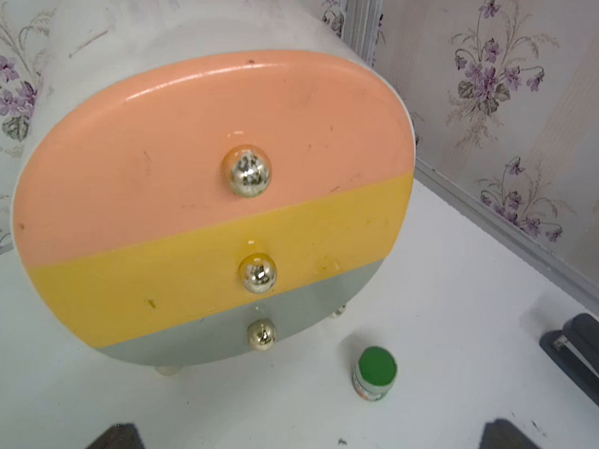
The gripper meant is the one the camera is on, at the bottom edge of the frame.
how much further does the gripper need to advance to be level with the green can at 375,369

Close to 159 millimeters.

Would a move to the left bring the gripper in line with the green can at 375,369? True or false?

false

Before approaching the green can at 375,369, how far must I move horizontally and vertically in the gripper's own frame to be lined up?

The gripper should go 52 millimeters to the right and 145 millimeters down.

